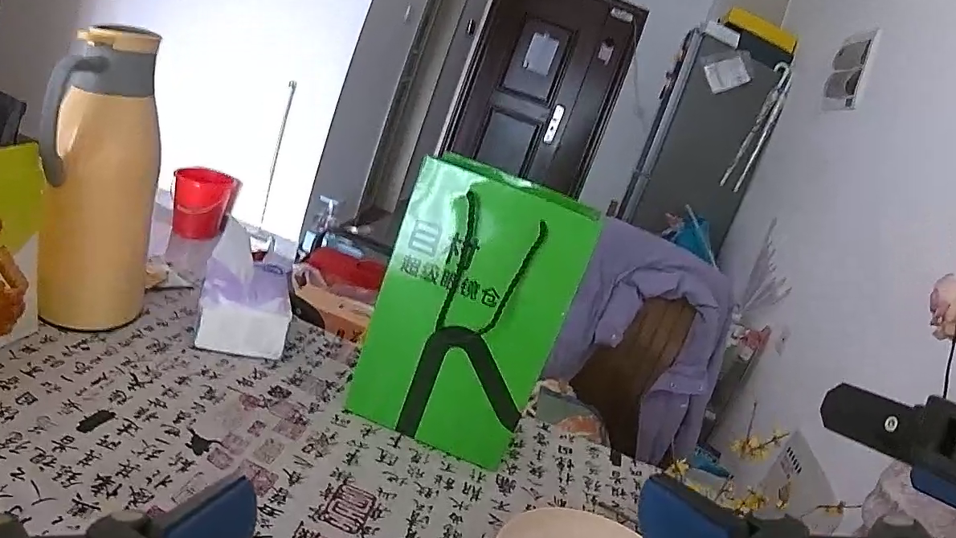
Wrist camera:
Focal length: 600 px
**Question:** Is the green paper bag located at (489, 259) over 200 mm across?
**Answer:** No

**Question:** To put the tissue box located at (244, 314) where the green paper bag located at (489, 259) is, should it go right or left in the photo?
**Answer:** right

